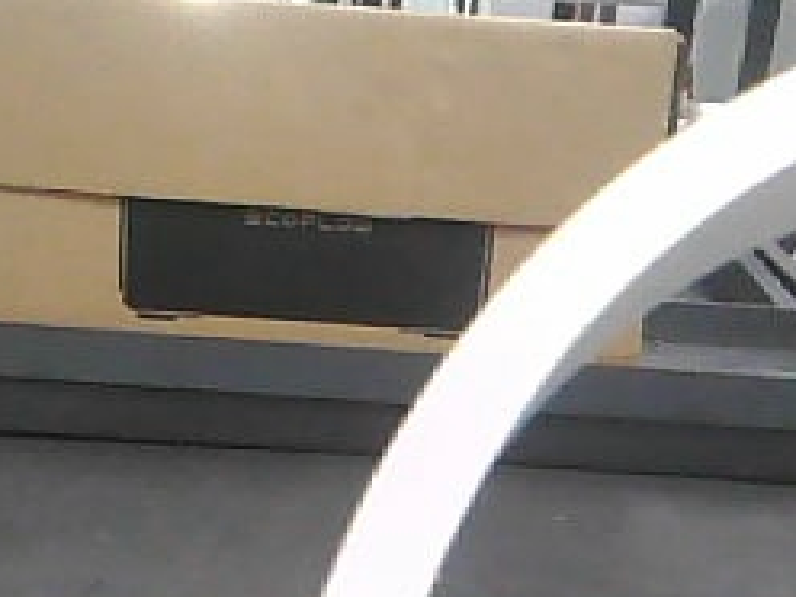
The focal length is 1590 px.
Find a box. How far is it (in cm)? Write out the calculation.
Location: (210, 168)
Edges: (292, 338), (317, 9)
Apparent size = sqrt((317 - 292)^2 + (338 - 9)^2) = 330 px
True size ≈ 21.6 cm
Distance = focal length * true size / apparent size = 1590 * 21.6 / 330 = 104.1 cm
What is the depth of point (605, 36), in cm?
100.3
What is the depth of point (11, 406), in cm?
106.1
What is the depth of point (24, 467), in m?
1.02
